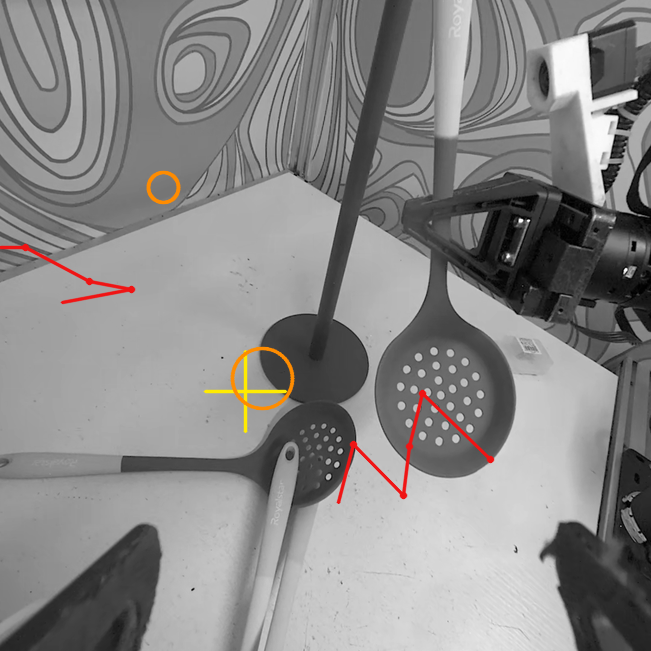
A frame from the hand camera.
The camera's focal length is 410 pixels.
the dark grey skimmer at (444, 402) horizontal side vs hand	right
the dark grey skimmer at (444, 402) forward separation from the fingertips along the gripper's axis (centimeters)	17
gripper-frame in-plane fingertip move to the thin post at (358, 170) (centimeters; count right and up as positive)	[0, 4]
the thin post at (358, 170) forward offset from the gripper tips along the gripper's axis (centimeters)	31
